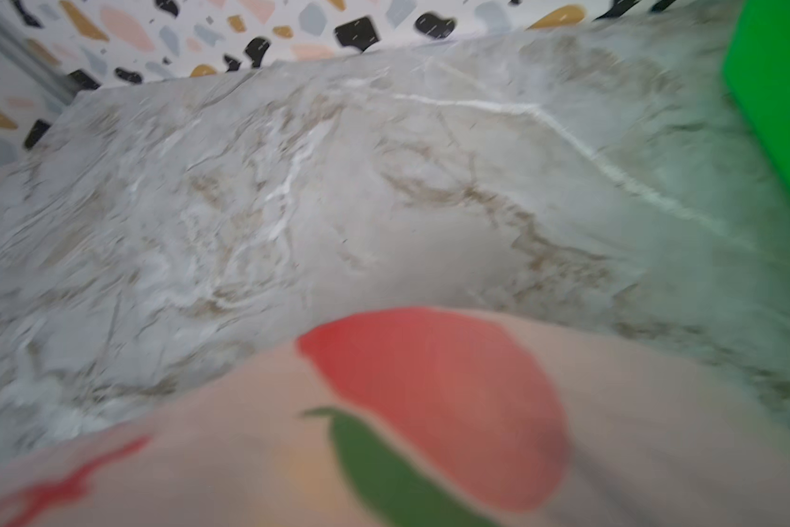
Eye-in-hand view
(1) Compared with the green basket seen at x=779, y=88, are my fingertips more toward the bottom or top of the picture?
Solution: Bottom
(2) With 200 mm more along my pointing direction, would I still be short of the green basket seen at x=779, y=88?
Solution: Nope
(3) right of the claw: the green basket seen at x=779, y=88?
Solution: Yep
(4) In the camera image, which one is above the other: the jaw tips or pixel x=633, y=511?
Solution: The jaw tips
